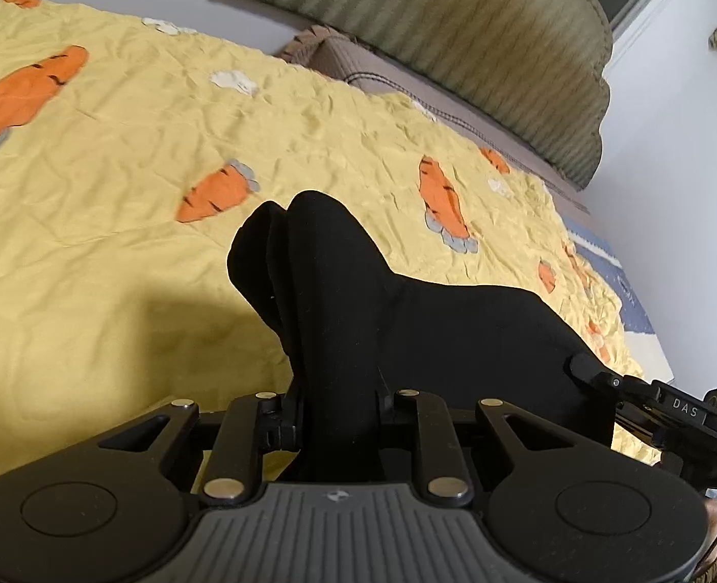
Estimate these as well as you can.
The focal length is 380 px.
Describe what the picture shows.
A black gripper holds a piece of black fabric over a bed with a yellow cover patterned with orange carrots, while another gripper holds the fabric at the right.

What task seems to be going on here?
Handling or folding black fabric

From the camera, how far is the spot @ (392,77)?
About 952 mm.

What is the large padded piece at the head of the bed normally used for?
Leaning against in bed

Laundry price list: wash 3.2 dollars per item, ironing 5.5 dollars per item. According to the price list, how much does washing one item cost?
Washing one item costs 3.2 dollars.

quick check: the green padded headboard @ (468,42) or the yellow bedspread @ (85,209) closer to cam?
The yellow bedspread.

